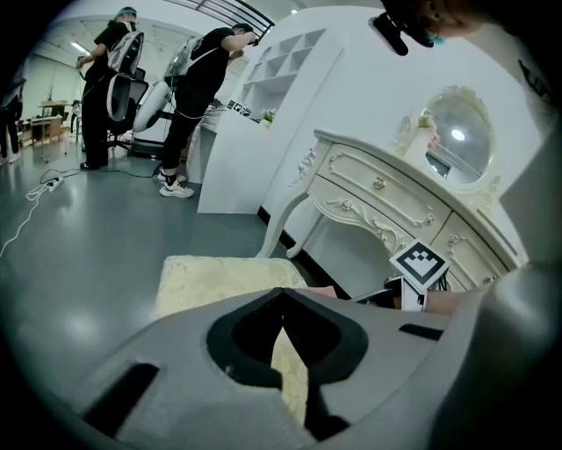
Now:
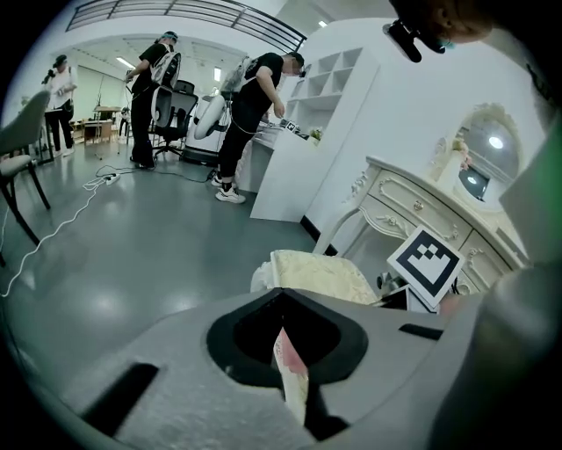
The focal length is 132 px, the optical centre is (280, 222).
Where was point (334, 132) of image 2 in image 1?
[288, 113]
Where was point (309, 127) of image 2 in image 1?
[262, 109]
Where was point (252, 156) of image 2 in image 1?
[201, 143]
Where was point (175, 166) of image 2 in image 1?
[123, 162]
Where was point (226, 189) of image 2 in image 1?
[170, 183]
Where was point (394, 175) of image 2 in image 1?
[350, 149]
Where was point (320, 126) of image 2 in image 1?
[274, 107]
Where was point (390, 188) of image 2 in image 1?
[343, 165]
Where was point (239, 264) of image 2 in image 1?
hidden
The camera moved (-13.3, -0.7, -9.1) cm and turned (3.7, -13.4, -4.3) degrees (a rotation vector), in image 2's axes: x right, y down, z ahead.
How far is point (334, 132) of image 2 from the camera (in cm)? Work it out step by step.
Match in image 1: (288, 113)
Lens distortion: too large to triangulate
Depth ≈ 93.7 cm
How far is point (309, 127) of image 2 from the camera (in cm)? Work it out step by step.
Match in image 1: (262, 109)
Lens distortion: too large to triangulate
Depth ≈ 143.1 cm
